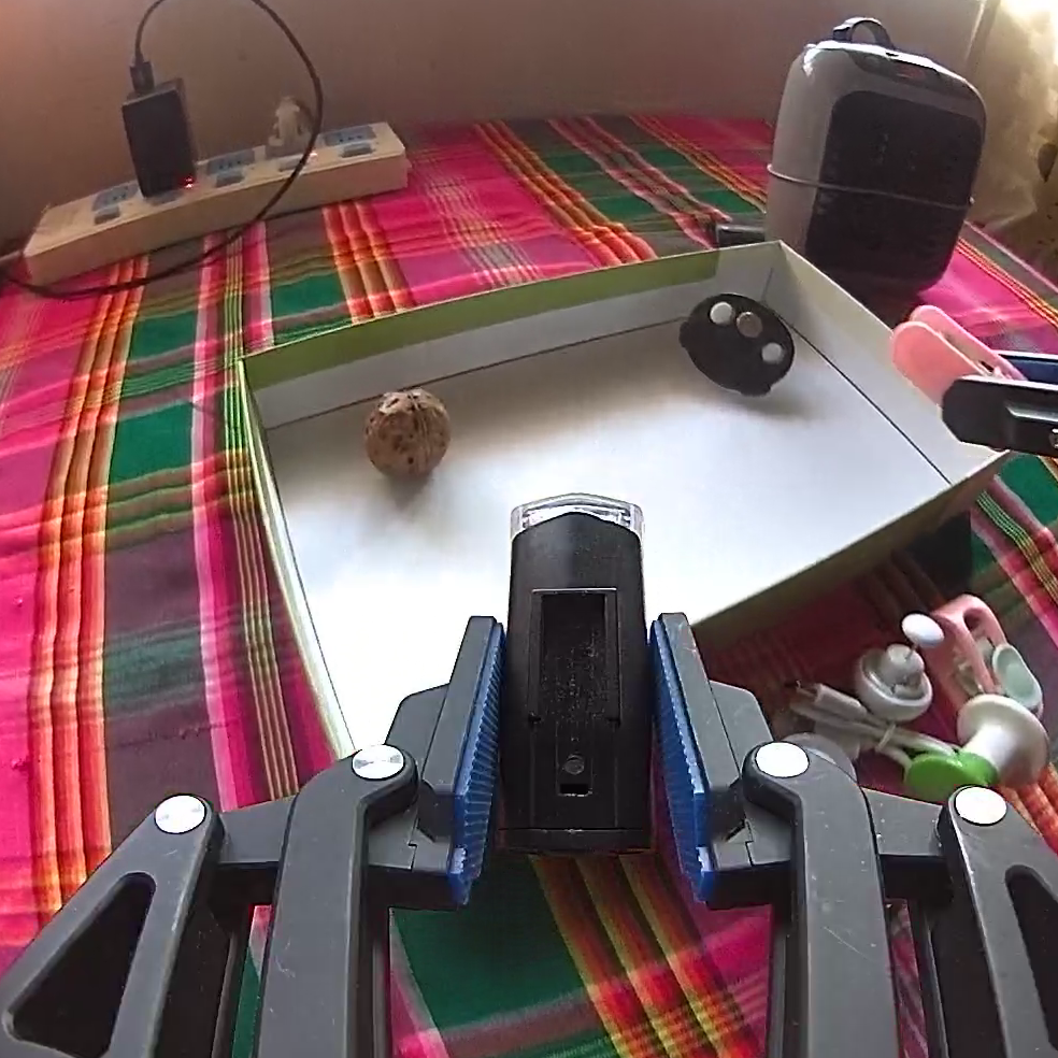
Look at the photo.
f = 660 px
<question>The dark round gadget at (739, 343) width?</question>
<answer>4.6 centimeters</answer>
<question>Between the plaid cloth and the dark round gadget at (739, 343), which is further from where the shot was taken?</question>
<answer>the dark round gadget</answer>
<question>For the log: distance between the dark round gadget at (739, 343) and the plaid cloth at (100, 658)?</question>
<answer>25.9 centimeters</answer>
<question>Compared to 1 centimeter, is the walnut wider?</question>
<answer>yes</answer>
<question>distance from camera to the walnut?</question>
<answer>20.0 centimeters</answer>
